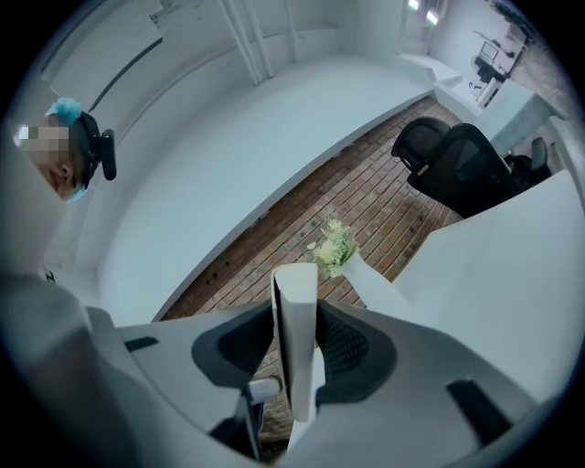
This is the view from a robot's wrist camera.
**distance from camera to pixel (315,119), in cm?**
It's roughly 78.1 centimeters from the lens.

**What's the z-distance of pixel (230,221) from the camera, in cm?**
About 69.0 centimeters from the camera.

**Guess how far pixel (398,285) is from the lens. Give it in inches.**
17.3 inches from the camera.

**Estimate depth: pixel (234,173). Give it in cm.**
I'd estimate 76.5 centimeters.

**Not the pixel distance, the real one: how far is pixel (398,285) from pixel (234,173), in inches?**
approx 39.8 inches

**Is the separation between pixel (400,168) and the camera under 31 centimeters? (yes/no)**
no

